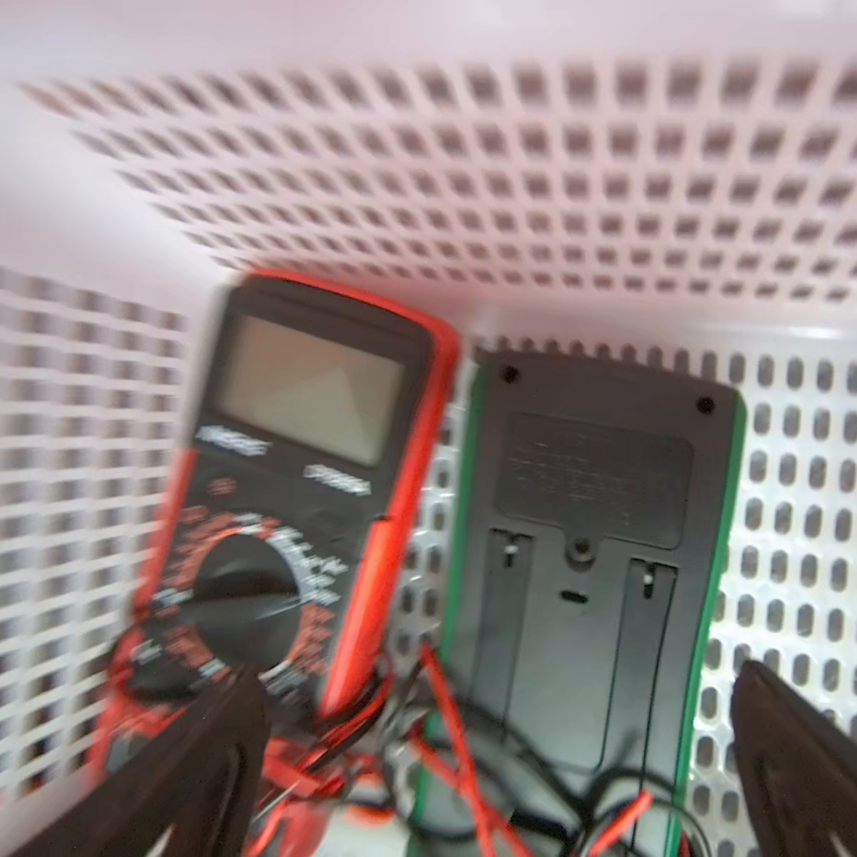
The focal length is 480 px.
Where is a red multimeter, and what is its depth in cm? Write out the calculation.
Pixel: (292, 498)
Opposite edges: (165, 508), (394, 581)
Span in pixels = √((394 - 165)² + (581 - 508)²) = 240 px
True span ≈ 8.4 cm
Depth = focal length × true span / span in pixels = 480 × 8.4 / 240 = 16.8 cm
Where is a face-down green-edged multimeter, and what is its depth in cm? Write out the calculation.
Pixel: (601, 462)
Opposite edges: (449, 589), (707, 626)
Span in pixels = √((707 - 449)² + (626 - 589)²) = 261 px
True span ≈ 7.9 cm
Depth = focal length × true span / span in pixels = 480 × 7.9 / 261 = 14.5 cm
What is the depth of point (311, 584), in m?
0.159
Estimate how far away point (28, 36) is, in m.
0.106
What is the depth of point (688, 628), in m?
0.142
